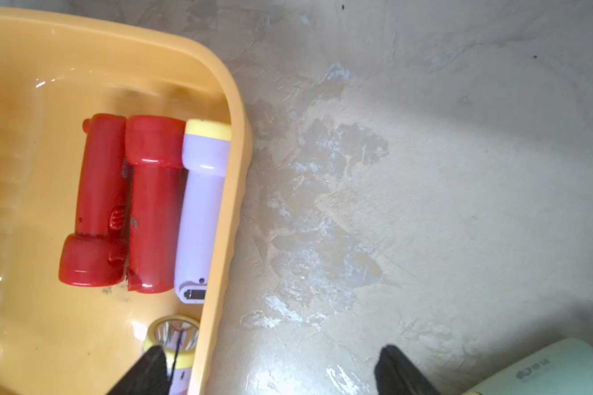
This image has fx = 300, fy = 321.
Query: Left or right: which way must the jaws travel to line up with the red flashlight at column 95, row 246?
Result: Left.
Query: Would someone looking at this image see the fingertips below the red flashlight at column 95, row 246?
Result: Yes.
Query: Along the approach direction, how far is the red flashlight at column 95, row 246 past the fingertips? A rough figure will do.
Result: Approx. 5 inches.
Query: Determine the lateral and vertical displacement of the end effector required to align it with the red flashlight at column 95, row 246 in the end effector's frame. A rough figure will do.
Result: Left: 5 inches; down: 2 inches.
